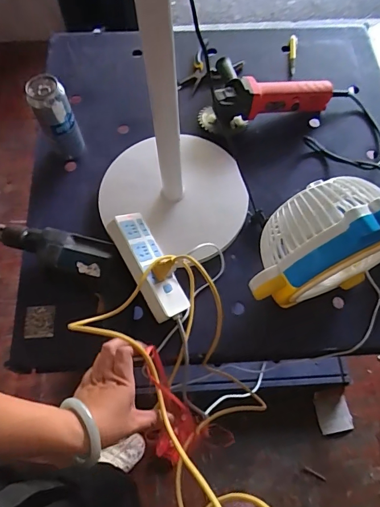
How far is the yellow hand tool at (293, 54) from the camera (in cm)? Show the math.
Edge pixels: (293, 34), (291, 79)
Physical span across the view ≈ 10.2 cm
Span in the image = sqrt((293 - 291)^2 + (79 - 34)^2) = 45 px
Focal length ≈ 410 px
Distance from the camera = focal length * physical span / span in the image = 410 * 10.2 / 45 = 92.9 cm
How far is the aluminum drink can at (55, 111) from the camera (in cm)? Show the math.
Edge pixels: (35, 76), (78, 158)
Physical span across the view ≈ 17.1 cm
Span in the image = sqrt((78 - 35)^2 + (158 - 76)^2) = 93 px
Distance from the camera = focal length * physical span / span in the image = 410 * 17.1 / 93 = 75.4 cm
